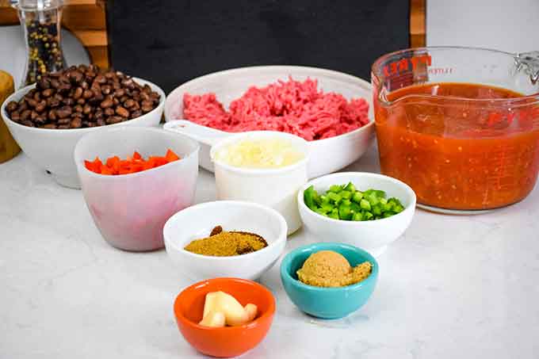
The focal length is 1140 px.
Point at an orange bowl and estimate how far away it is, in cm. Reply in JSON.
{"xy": [227, 334], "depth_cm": 75.3}
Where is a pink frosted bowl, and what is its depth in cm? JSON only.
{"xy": [139, 191], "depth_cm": 86.8}
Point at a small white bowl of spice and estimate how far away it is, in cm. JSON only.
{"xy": [225, 240], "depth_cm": 84.3}
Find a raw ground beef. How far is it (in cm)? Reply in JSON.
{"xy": [280, 111], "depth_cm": 103.1}
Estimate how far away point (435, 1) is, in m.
1.155
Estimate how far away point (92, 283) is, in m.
0.864
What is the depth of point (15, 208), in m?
0.984
